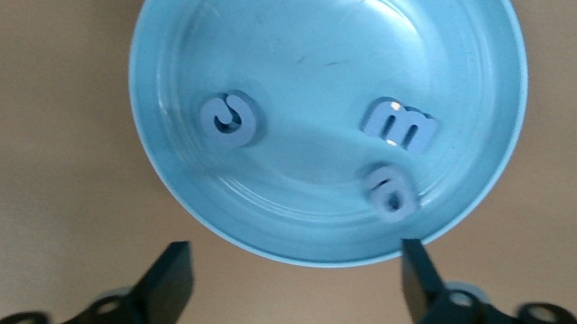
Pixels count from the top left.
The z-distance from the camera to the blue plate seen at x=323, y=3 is 19.7 cm.
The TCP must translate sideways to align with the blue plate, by 1.2 cm right.
